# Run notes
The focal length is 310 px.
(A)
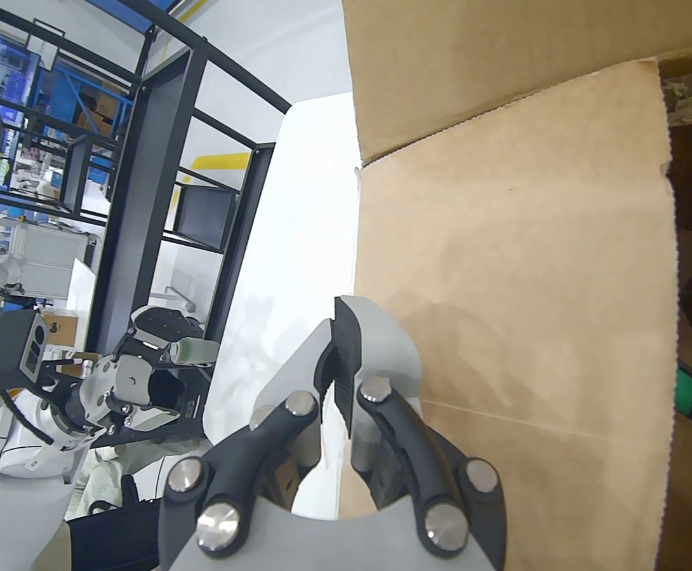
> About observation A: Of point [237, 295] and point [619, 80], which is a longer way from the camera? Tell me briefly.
Point [237, 295] is deeper.
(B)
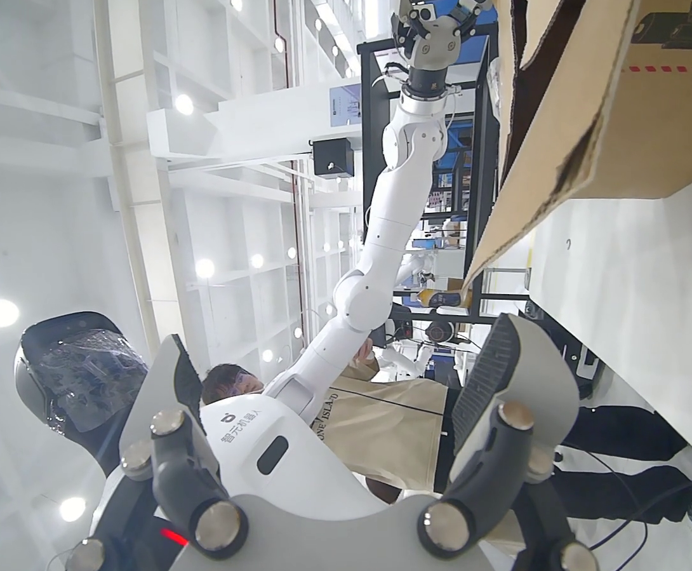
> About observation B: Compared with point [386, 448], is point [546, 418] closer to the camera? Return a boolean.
true
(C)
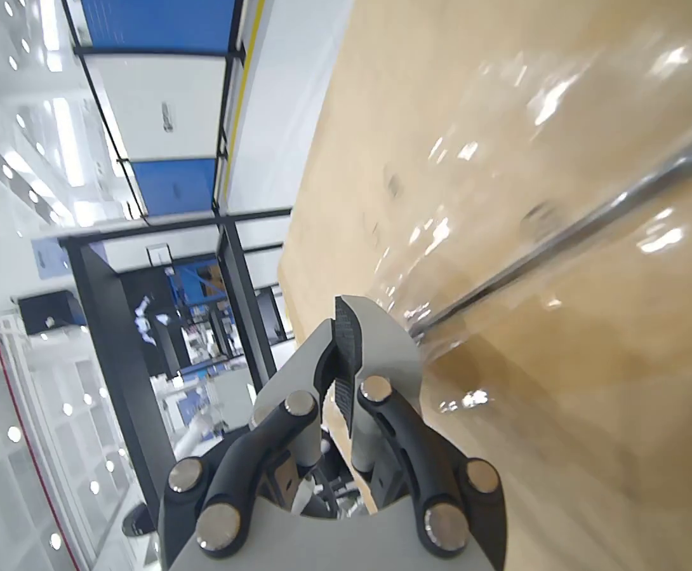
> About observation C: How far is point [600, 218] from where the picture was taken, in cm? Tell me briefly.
About 6.3 centimetres.
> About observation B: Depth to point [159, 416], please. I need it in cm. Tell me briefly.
Roughly 7.7 centimetres.
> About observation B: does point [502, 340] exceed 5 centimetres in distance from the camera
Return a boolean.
true
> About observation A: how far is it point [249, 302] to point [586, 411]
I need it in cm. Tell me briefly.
Straight line: 48.9 centimetres.
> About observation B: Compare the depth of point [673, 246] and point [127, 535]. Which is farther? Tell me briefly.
Looks like point [673, 246].
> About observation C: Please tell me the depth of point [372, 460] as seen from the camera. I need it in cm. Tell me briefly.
Somewhere near 8.4 centimetres.
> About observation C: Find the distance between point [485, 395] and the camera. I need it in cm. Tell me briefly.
Around 10.2 centimetres.
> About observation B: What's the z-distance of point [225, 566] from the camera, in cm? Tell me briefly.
I'd say 4.6 centimetres.
